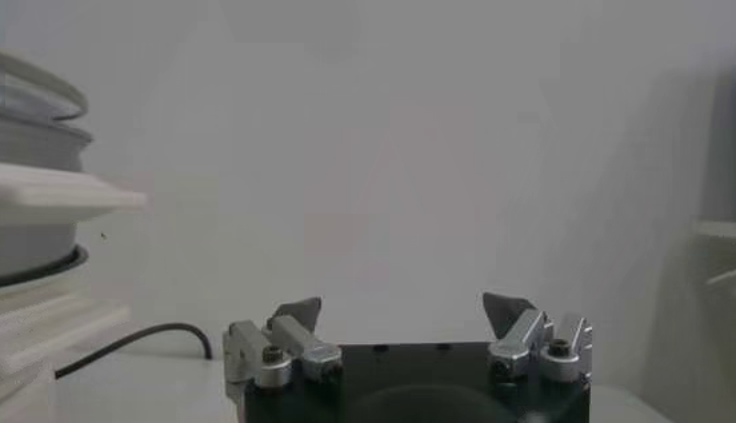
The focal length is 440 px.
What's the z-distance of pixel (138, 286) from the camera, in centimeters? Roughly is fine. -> 51 centimeters.
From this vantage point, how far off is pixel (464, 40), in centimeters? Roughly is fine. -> 55 centimeters.
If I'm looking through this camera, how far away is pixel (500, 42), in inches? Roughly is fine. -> 22 inches.
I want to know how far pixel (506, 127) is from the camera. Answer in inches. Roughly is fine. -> 22 inches.
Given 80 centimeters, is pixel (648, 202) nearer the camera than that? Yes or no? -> Yes.
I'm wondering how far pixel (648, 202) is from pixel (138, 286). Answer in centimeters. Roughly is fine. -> 65 centimeters.
